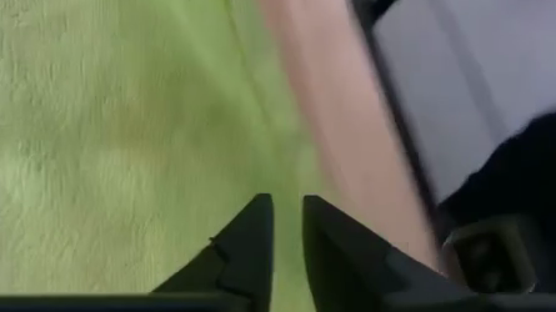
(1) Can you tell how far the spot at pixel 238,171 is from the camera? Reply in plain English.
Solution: 23.3 cm or so.
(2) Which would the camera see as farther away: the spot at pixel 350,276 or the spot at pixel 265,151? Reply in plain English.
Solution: The spot at pixel 265,151 is farther.
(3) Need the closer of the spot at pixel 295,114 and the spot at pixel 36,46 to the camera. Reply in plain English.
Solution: The spot at pixel 36,46, I think.
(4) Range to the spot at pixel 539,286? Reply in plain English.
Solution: Looks like 22.9 cm.
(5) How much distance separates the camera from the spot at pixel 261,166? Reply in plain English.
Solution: Roughly 24.2 cm from the viewpoint.
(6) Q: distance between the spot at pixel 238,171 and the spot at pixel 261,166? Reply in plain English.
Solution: Somewhere around 1.6 cm.
